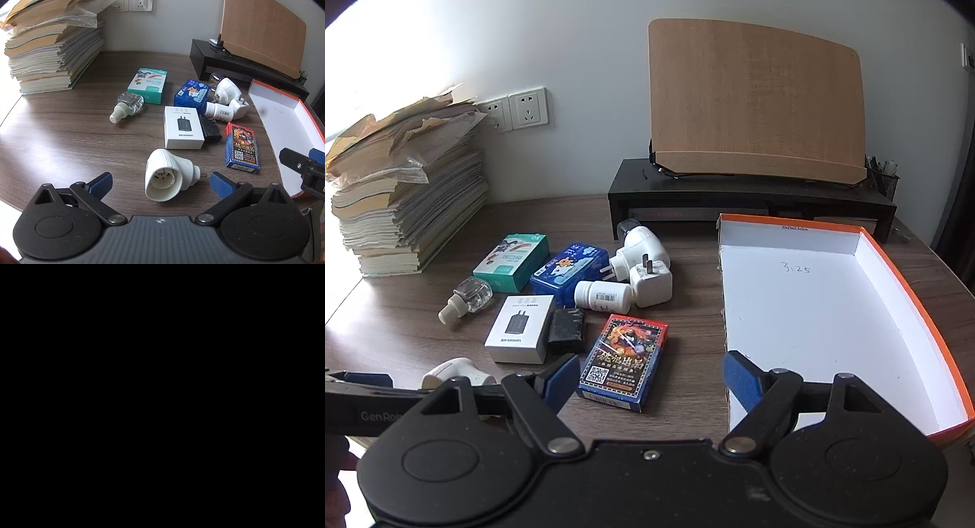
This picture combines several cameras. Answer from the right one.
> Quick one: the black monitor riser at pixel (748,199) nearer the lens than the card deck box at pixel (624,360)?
no
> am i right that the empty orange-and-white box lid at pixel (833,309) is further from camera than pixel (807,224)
no
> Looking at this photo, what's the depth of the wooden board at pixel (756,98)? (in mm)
roughly 397 millimeters
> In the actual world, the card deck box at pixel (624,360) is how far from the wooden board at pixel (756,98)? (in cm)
roughly 43.4 centimeters
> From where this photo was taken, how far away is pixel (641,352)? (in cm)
roughly 25.7 centimeters
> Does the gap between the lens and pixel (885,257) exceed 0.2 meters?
yes
